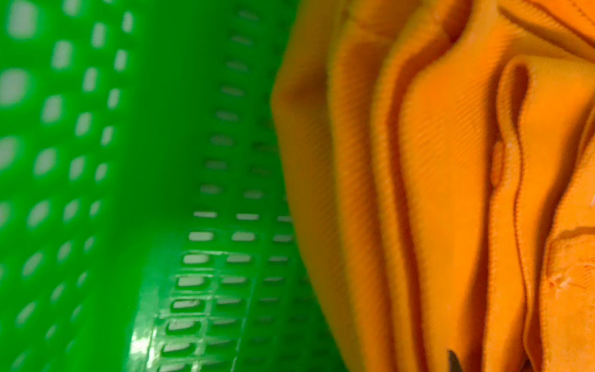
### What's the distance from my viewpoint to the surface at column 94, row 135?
10.9 cm.

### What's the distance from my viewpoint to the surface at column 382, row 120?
6.7 cm.

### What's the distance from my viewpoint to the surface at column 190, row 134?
12.3 cm.

